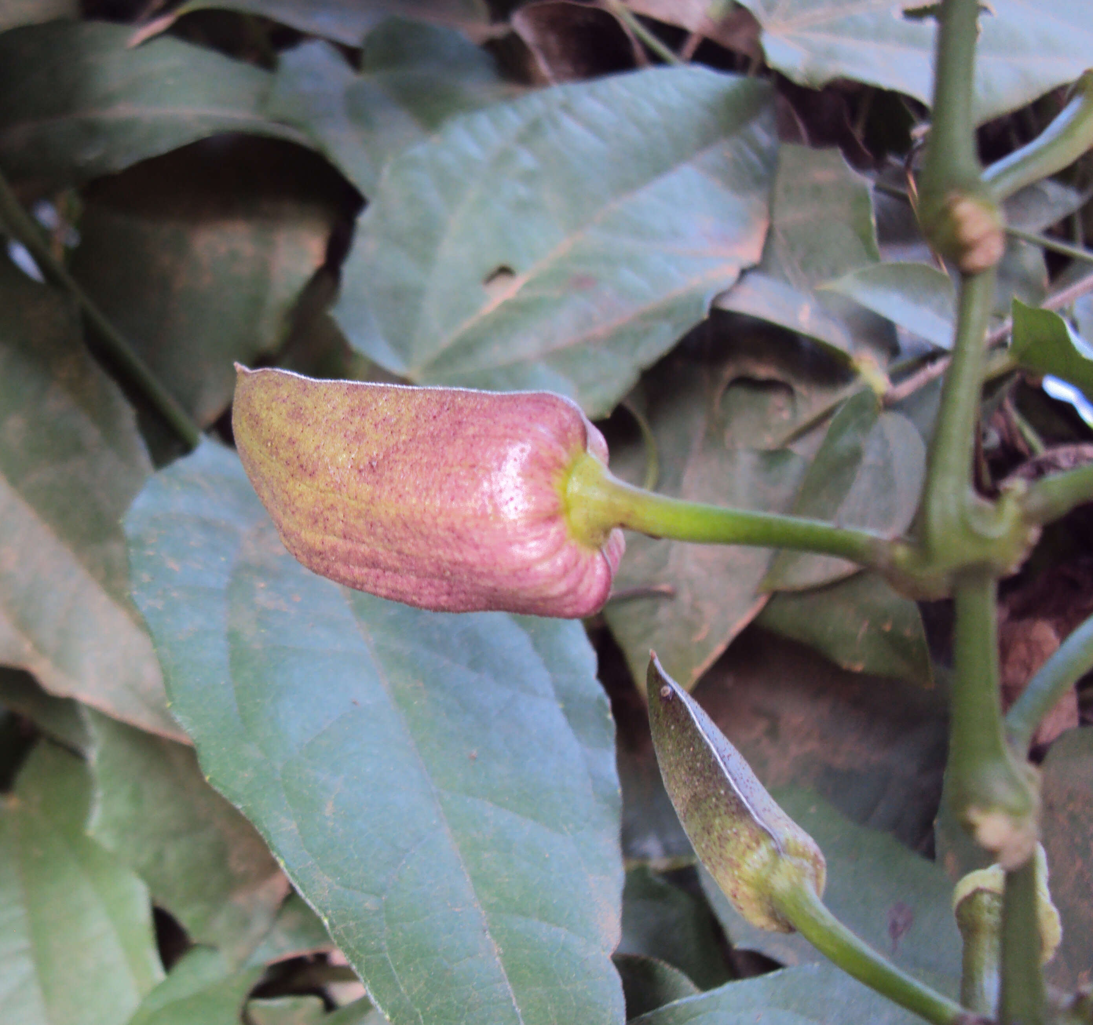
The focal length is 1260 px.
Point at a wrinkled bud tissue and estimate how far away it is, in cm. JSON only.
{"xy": [425, 492], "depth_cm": 9.0}
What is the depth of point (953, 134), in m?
0.09
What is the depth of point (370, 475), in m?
0.09
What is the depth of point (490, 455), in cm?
8.9
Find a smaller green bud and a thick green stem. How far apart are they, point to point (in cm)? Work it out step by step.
Smaller green bud: at (728, 810), depth ~ 9.6 cm
Thick green stem: at (702, 519), depth ~ 8.7 cm
Offset across the image ~ 2.2 cm
Depth offset = 9.6 - 8.7 = 0.9 cm
Distance = sqrt(offset across the image**2 + depth offset**2) = sqrt(2.2**2 + 0.9**2) = 2.4 cm
